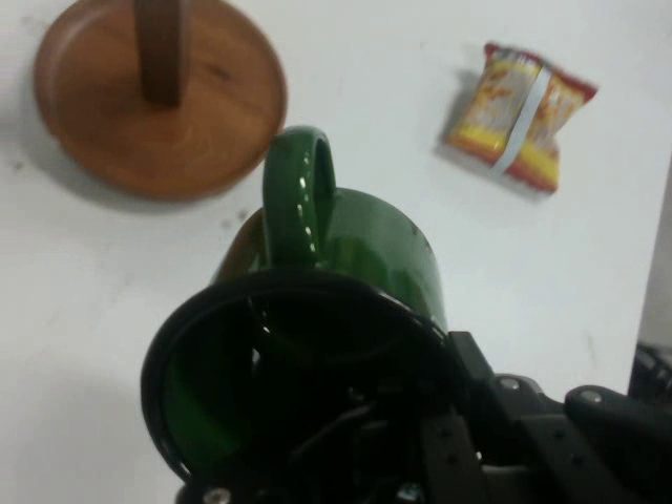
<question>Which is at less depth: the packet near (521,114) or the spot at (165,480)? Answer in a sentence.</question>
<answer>Comparing how far the packet near (521,114) and the spot at (165,480) are from the camera, the nearer is the spot at (165,480).</answer>
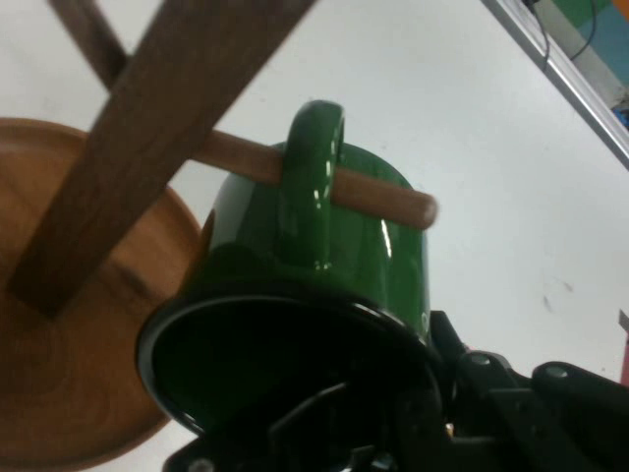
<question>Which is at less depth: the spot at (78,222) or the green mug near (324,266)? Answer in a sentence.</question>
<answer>Comparing how far the spot at (78,222) and the green mug near (324,266) are from the camera, the nearer is the green mug near (324,266).</answer>
